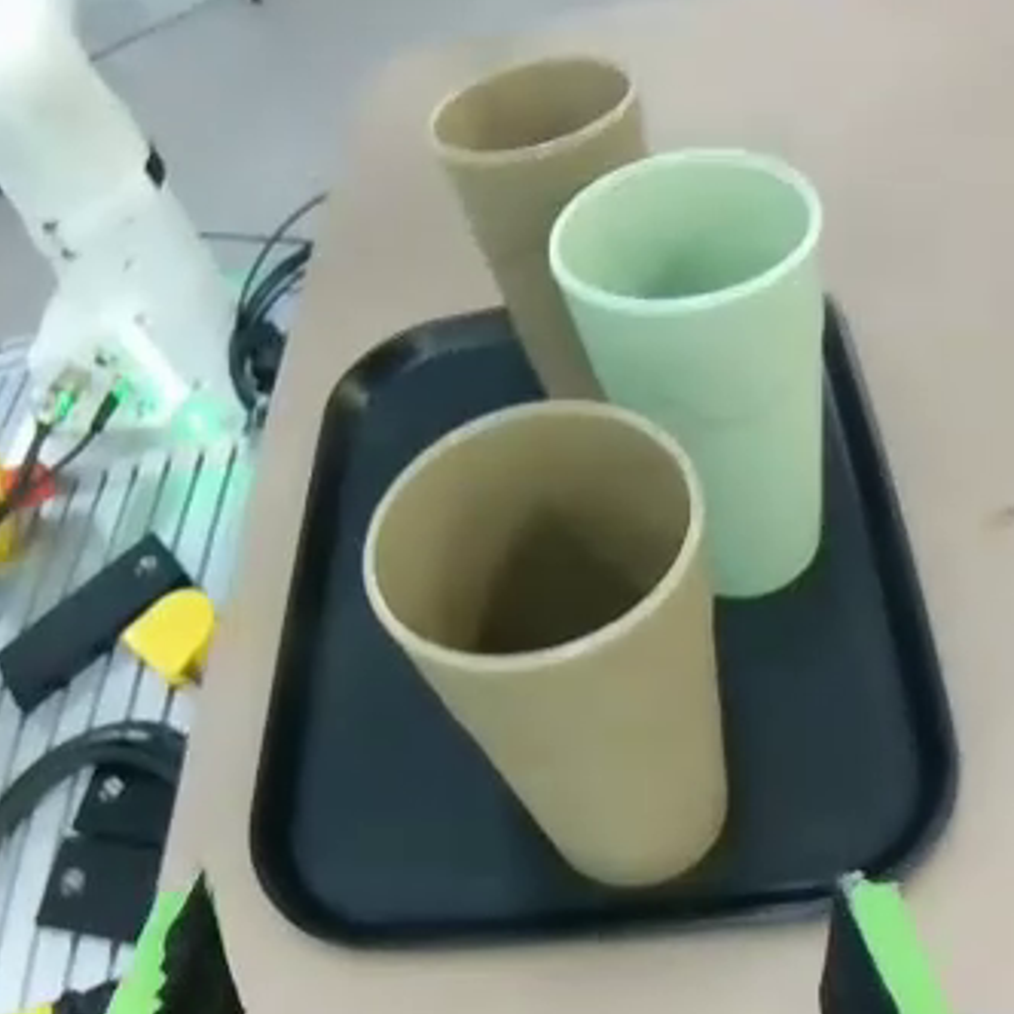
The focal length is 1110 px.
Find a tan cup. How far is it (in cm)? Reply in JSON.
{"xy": [539, 575], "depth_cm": 34.0}
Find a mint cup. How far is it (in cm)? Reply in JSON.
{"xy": [679, 255], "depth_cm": 37.9}
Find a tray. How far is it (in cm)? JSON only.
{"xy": [389, 835], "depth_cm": 40.5}
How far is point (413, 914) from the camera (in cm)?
38.3
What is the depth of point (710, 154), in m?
0.35
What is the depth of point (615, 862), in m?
0.35
